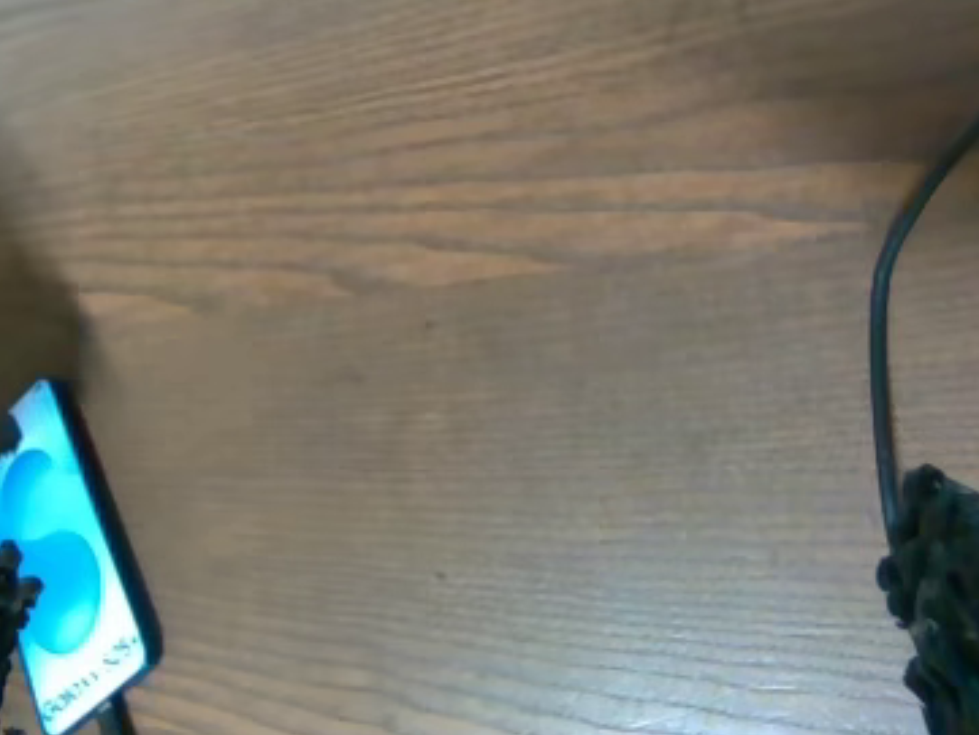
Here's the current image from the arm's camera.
The fingertips would draw level with the phone after a forward move of 21.2 cm.
Compared with the jaws, the phone is off to the left.
Aiming the end effector at the phone requires, in the camera image, a move down.
